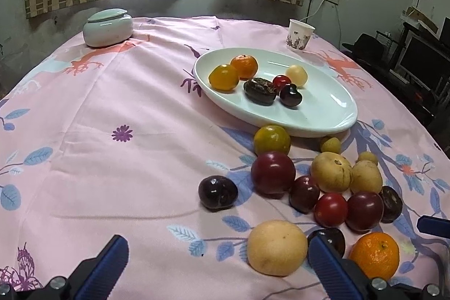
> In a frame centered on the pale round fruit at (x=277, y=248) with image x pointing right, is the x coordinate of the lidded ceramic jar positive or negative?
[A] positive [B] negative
B
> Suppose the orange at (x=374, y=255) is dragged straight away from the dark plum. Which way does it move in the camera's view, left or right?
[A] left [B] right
B
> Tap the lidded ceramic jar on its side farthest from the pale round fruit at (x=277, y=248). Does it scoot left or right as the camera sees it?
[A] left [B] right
B
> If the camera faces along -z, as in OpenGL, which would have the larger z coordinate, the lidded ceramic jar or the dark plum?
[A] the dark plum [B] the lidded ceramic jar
A
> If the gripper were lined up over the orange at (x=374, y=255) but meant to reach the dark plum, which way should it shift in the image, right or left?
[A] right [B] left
B
